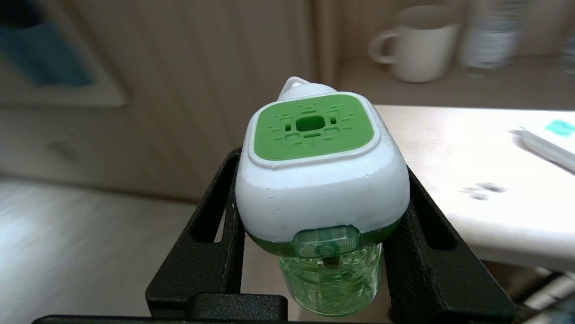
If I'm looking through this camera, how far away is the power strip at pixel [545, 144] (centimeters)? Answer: 35.7 centimeters
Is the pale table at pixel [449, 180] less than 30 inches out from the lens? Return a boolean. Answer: true
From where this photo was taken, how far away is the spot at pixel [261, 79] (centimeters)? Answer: 73.1 centimeters
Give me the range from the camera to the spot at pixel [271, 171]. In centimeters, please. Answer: 7.0 centimeters
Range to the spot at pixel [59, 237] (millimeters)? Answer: 1433 millimeters
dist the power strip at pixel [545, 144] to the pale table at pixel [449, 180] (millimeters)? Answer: 122 millimeters
